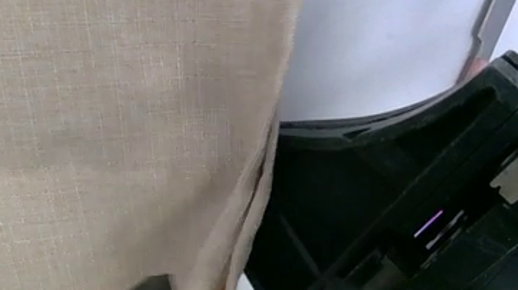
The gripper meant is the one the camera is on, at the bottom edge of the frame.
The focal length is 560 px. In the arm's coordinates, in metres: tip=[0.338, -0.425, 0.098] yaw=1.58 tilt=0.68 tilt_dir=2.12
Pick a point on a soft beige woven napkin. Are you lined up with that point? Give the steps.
Soft beige woven napkin: pixel (47, 53)
Going straight down, the gripper lands at: (134, 179)
Offset right in the picture ≈ -0.021 m
Offset up in the picture ≈ 0.049 m
Picture right, in the arm's axes = (cos(yaw), sin(yaw)) = (cos(1.58), sin(1.58)) = (-0.009, 1.000)
Picture up, in the arm's axes = (-sin(yaw), cos(yaw)) = (-1.000, -0.009)
Move = offset right * picture right + offset up * picture up = -0.021 * (-0.009, 1.000) + 0.049 * (-1.000, -0.009) = (-0.049, -0.021) m
New position = tip + move = (0.338, -0.425) + (-0.049, -0.021) = (0.289, -0.446) m
Distance to move = sqrt((-0.049)^2 + (-0.021)^2) = 0.053 m
Lined up (within 0.02 m)? 0.053 >= 0.02, so no
